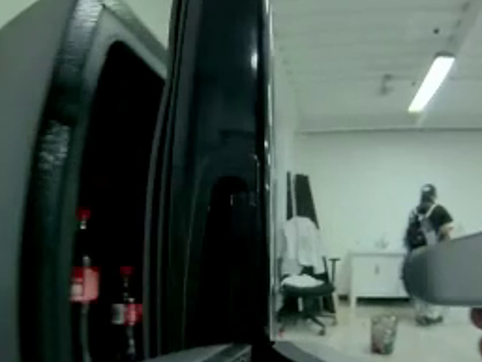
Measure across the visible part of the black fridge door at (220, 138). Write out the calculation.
Real size ≈ 4.7 cm
Opposite edges: (158, 139), (271, 138)
Size in pixels = √((271 − 158)² + (139 − 138)²) = 113 px
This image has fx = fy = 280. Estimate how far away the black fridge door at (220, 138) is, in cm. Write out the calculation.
Depth = focal length × real size ÷ size in pixels = 280 × 4.7 ÷ 113 = 11.6 cm
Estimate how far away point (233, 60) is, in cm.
11.5
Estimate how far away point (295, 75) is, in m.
3.652
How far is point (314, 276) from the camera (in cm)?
322.0
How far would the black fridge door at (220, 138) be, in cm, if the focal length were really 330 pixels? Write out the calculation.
Depth = focal length × real size ÷ size in pixels = 330 × 4.7 ÷ 113 = 13.7 cm
